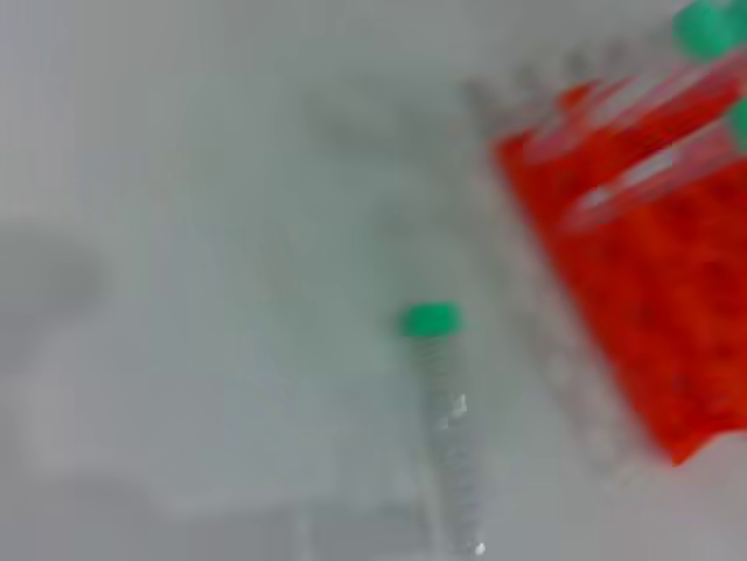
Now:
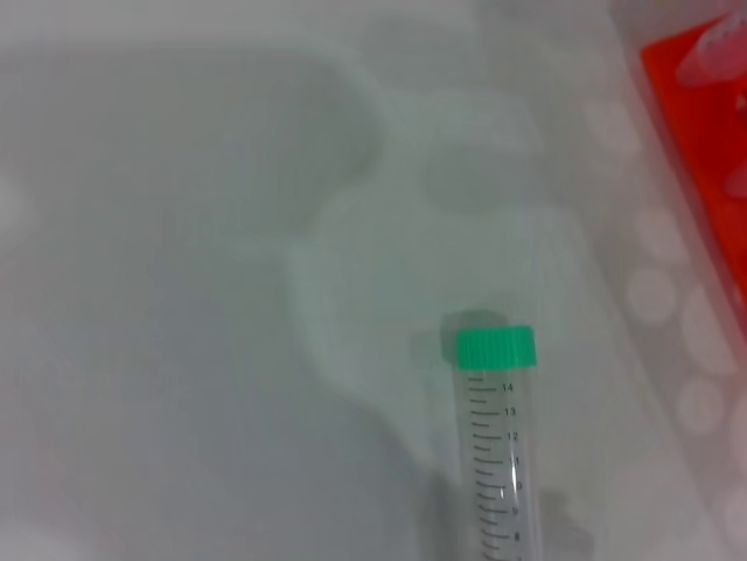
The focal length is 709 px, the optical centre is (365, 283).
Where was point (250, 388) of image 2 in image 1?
[243, 371]
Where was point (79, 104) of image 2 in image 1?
[122, 176]
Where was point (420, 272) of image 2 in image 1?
[350, 295]
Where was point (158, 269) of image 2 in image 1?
[177, 287]
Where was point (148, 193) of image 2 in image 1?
[169, 236]
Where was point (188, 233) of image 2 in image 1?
[197, 264]
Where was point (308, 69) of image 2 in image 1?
[270, 162]
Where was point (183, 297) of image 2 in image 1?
[195, 307]
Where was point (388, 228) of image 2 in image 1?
[327, 266]
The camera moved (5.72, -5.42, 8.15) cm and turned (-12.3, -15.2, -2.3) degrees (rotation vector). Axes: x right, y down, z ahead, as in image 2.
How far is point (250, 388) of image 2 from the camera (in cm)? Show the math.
Match in image 1: (243, 371)
Lens distortion: small
Corrected for the turn = (243, 371) rotated by (12.3, 15.2, 2.3) degrees = (433, 216)
Shift in x = 433 - 250 = 183 px
Pixels from centre = 433 - 365 = 68 px
Depth = (focal length * move right - pixels from centre * move ahead) / shift = (709 * 5.72 - 68 * 8.15) / 183 = (4055.48 - 554.2) / 183 = 3501.28 / 183 = 19.1 cm
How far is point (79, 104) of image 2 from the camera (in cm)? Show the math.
Match in image 1: (122, 176)
Lens distortion: small
Corrected for the turn = (122, 176) rotated by (12.3, 15.2, 2.3) degrees = (319, 16)
Shift in x = 319 - 79 = 240 px
Pixels from centre = 319 - 365 = -46 px
Depth = (focal length * move right - pixels from centre * move ahead) / shift = (709 * 5.72 - (-46) * 8.15) / 240 = (4055.48 - (-374.9)) / 240 = 4430.38 / 240 = 18.5 cm
